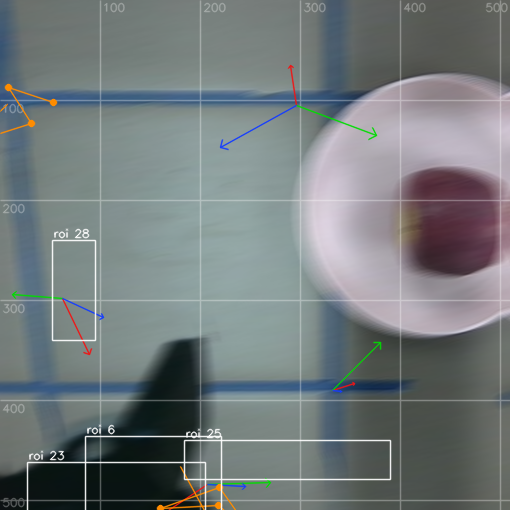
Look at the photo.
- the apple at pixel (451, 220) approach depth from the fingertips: 246 millimeters
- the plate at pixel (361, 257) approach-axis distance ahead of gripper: 321 millimeters
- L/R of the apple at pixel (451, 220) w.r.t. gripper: right
